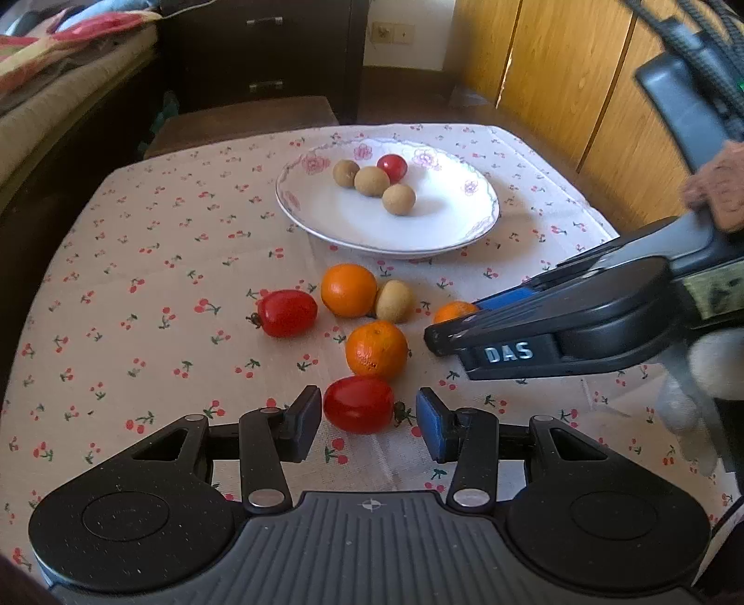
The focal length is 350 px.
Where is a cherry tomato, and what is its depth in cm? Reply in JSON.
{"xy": [357, 404], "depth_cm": 15.8}
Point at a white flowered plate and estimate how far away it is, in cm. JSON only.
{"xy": [455, 209], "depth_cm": 29.0}
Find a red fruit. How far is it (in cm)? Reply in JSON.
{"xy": [394, 164], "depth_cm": 30.0}
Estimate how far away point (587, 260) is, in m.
0.145
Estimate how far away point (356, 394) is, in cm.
16.1
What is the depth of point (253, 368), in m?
0.191
